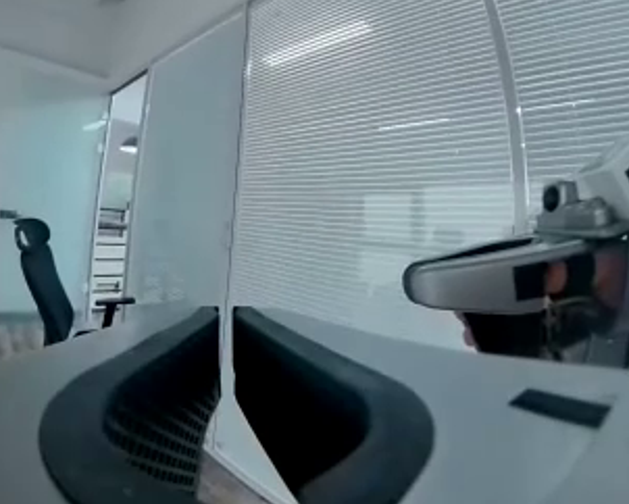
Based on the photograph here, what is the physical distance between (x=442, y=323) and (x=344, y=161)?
615 millimetres

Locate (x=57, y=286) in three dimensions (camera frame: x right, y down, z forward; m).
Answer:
(-1.346, 0.279, 1.381)

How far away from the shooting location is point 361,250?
1116mm

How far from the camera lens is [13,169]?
1860mm

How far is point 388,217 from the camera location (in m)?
1.057

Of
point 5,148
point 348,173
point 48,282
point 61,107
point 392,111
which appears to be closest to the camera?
point 392,111

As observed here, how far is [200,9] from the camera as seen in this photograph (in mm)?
1501

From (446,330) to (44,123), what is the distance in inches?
127.37

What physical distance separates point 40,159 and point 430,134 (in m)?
3.026

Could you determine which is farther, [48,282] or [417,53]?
[48,282]

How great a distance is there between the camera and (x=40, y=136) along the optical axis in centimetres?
197.8

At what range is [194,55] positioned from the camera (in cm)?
159.9

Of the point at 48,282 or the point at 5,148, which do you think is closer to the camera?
the point at 48,282

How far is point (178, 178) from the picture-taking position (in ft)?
5.587

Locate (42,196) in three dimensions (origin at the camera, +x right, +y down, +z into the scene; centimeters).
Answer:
(-241.6, -35.5, 213.7)

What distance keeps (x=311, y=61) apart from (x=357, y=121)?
36.1 cm

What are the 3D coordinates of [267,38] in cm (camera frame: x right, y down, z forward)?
(-17.7, -101.2, 127.0)

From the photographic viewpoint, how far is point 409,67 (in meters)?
0.960

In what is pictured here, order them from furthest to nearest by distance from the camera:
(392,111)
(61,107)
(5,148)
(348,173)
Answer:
1. (61,107)
2. (5,148)
3. (348,173)
4. (392,111)

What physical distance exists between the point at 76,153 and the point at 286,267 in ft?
8.232

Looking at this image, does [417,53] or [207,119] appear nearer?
[417,53]

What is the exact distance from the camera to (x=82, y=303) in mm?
2682

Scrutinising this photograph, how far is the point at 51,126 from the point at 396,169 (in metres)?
2.939
